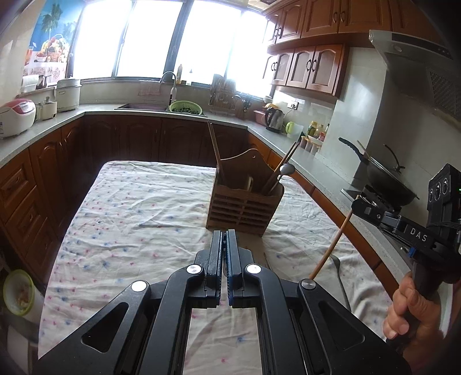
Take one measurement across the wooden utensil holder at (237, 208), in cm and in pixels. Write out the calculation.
Real size ≈ 19.1 cm
Edges: (240, 231), (255, 149)
Size in the image = √((255 - 240)² + (231 - 149)²) = 83 px
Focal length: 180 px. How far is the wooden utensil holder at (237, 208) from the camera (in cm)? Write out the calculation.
Depth = focal length × real size / size in the image = 180 × 19.1 / 83 = 41.4 cm
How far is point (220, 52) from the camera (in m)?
1.654
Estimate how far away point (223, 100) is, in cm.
165.7
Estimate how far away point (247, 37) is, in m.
1.586
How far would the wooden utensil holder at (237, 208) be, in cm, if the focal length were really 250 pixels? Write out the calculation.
Depth = focal length × real size / size in the image = 250 × 19.1 / 83 = 57.5 cm
